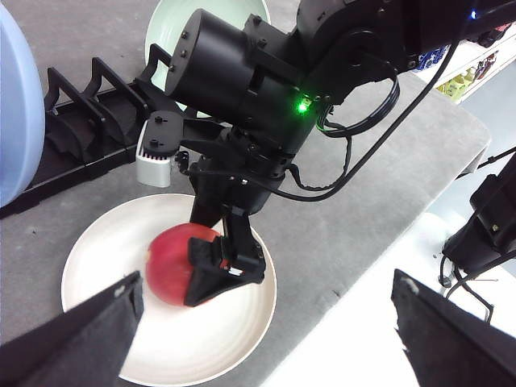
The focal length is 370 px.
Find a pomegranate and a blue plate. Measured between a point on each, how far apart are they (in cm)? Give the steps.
Pomegranate: at (164, 265), depth ≈ 32.2 cm
Blue plate: at (17, 105), depth ≈ 29.5 cm
Difference across the image ≈ 17.4 cm
Depth difference = 32.2 - 29.5 = 2.7 cm
Total distance = sqrt(difference across the image^2 + depth difference^2) = sqrt(17.4^2 + 2.7^2) = 17.6 cm
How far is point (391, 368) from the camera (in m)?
0.401
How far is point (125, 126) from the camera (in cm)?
46.8
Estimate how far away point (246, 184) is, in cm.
28.9
